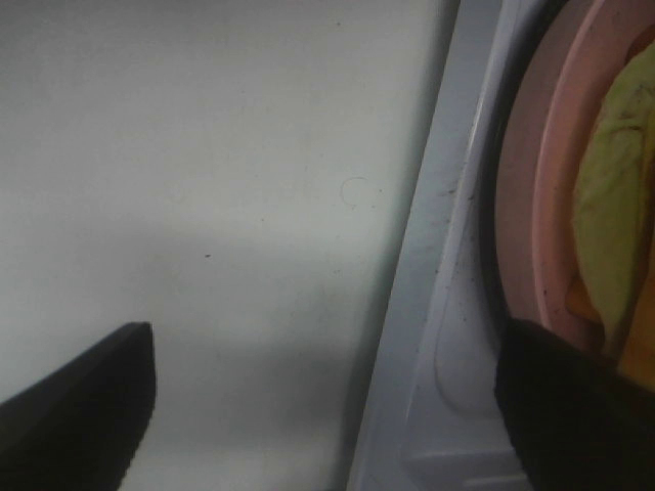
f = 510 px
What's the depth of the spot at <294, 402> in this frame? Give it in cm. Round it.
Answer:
24 centimetres
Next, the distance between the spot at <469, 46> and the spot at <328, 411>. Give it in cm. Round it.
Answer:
18 centimetres
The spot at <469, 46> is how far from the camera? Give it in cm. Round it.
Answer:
20 centimetres
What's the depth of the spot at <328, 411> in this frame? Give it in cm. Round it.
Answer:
25 centimetres
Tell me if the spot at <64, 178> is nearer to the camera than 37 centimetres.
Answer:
Yep
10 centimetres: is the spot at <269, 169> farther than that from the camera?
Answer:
Yep
